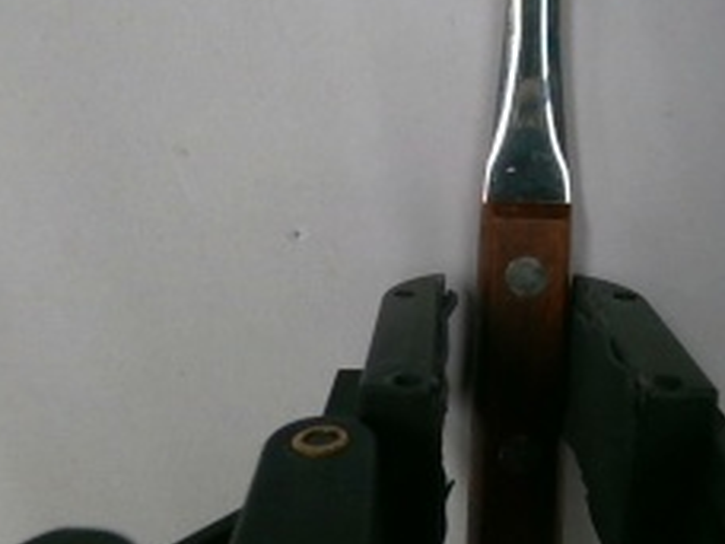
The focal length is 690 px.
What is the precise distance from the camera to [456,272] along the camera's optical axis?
0.102m

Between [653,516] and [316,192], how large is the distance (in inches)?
2.55

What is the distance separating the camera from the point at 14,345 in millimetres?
116

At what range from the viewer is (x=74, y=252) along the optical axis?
4.41 inches

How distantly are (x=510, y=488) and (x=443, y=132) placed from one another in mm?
52

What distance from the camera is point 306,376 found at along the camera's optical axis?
11.0 cm

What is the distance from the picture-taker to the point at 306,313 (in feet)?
0.357

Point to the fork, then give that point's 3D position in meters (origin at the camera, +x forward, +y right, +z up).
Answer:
(523, 316), at (0.088, 0.021, -0.006)

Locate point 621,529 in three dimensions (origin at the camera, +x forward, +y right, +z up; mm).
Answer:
(68, 27, -27)

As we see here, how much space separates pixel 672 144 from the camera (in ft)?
0.321

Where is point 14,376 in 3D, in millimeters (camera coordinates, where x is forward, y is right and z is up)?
(116, -55, -17)

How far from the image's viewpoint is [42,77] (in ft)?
0.356

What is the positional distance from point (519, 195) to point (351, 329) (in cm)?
3.5

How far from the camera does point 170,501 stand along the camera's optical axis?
0.381 feet

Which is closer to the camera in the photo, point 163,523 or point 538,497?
point 538,497

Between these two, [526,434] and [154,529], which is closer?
[526,434]

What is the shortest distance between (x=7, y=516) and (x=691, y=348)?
4.51 inches
